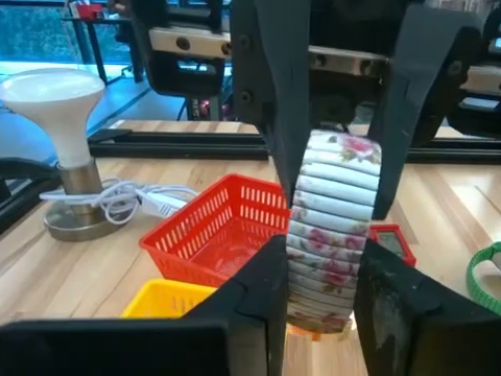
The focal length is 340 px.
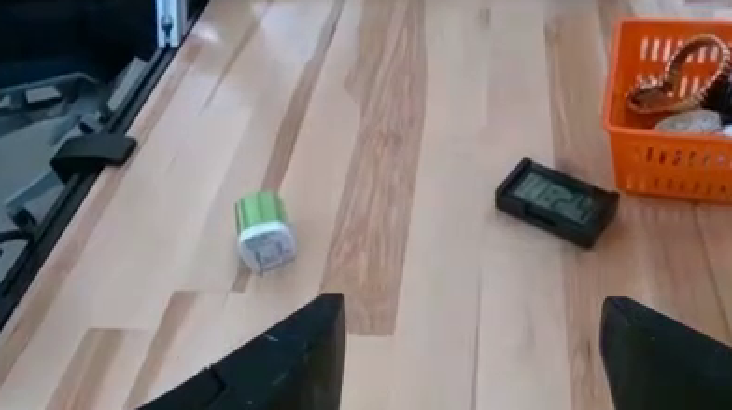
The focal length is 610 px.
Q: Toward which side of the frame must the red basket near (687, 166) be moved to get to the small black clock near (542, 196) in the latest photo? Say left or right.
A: Left.
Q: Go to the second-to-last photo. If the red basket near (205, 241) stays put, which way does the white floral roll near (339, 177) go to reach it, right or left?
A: Left.
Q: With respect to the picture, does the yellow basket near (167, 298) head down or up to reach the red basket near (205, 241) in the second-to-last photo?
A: Up.
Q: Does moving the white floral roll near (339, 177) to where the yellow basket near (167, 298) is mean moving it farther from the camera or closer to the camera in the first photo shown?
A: Farther.
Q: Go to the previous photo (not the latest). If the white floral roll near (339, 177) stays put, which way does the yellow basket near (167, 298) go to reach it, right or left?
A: Right.
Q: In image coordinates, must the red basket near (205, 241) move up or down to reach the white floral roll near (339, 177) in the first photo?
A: Up.
